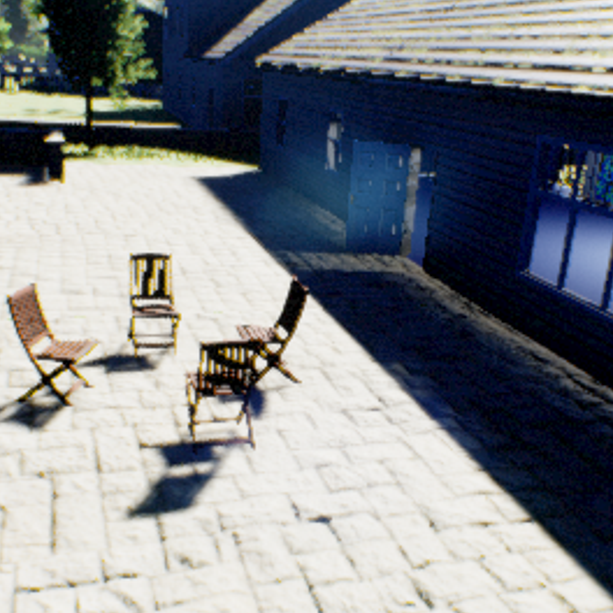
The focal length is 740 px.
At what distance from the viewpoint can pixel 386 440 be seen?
7472mm

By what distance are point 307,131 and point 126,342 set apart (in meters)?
12.3

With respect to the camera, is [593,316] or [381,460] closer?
[381,460]

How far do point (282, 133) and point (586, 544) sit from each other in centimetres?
1935

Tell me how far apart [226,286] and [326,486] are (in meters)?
6.09

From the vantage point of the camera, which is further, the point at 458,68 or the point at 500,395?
the point at 458,68

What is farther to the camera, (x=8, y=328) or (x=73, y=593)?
(x=8, y=328)

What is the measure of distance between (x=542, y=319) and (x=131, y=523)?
6.70 meters

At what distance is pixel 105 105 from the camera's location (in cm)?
4887

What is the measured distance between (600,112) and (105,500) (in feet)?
22.3

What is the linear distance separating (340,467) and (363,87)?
1159cm

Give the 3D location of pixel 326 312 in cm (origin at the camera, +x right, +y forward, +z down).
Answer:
(32, 1126, 9)

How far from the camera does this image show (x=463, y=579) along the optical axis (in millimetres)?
5454

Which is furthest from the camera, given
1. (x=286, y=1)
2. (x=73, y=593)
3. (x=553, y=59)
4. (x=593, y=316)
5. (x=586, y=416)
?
(x=286, y=1)

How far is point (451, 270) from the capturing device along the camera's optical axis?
42.3 feet

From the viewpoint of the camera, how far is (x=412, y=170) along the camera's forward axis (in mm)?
14440

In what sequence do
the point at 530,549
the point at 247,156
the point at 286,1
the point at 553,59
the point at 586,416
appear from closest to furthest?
the point at 530,549
the point at 586,416
the point at 553,59
the point at 247,156
the point at 286,1

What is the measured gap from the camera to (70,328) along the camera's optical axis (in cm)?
993

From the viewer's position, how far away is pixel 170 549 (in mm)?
5625

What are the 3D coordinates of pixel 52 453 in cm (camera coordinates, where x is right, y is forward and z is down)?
(-229, 685, 134)

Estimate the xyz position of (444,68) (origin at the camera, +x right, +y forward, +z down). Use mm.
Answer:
(2425, 12849, -4140)

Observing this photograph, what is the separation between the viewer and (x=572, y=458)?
24.0 feet

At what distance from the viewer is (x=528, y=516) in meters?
6.29
